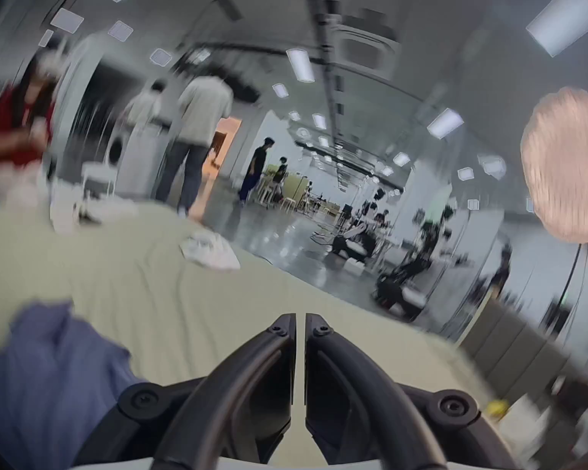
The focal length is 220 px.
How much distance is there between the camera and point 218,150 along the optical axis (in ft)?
21.502

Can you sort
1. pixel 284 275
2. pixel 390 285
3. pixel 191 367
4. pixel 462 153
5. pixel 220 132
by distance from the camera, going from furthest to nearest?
pixel 220 132
pixel 462 153
pixel 390 285
pixel 284 275
pixel 191 367

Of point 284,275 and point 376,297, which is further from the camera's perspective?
point 376,297

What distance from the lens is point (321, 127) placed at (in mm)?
6107

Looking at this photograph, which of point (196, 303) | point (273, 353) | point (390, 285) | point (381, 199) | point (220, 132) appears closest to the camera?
point (273, 353)

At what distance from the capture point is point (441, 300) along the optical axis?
2.646 meters

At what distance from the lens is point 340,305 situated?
0.911 m

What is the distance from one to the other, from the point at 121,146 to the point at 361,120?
6.296 metres

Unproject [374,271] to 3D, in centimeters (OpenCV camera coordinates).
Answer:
(149.2, 68.6, 381.3)

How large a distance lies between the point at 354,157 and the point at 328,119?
1.451 meters

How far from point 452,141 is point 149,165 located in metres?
7.227

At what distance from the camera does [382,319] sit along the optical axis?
925 mm

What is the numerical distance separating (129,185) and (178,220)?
1.686 meters

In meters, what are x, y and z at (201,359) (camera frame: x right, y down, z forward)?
(-0.185, 0.246, 0.359)

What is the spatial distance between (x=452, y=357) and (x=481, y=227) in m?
2.531

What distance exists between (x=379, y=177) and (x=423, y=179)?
4.707ft

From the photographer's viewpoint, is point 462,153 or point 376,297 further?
point 462,153

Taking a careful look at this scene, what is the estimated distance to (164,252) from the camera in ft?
2.156

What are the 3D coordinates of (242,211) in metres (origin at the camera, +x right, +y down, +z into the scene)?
(-1.032, -0.464, 4.200)

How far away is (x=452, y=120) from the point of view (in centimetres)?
297.8

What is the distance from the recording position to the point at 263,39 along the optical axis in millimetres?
3608

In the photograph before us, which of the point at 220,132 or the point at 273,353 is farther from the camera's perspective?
the point at 220,132

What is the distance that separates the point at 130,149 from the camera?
1737 millimetres
